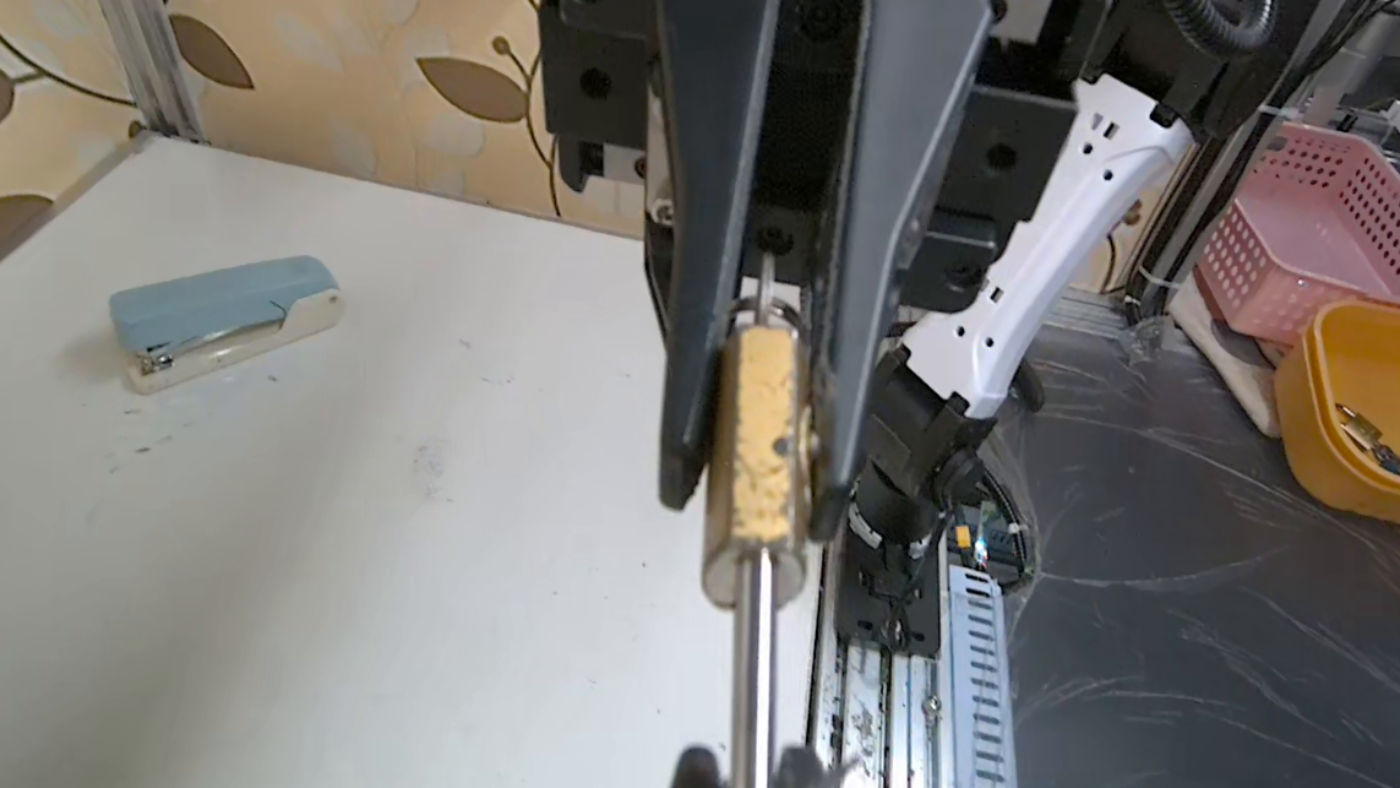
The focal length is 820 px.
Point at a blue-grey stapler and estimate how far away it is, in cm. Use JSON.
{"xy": [196, 322], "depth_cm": 59.8}
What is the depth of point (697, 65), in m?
0.12
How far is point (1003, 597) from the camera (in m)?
0.58
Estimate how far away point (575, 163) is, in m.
0.18
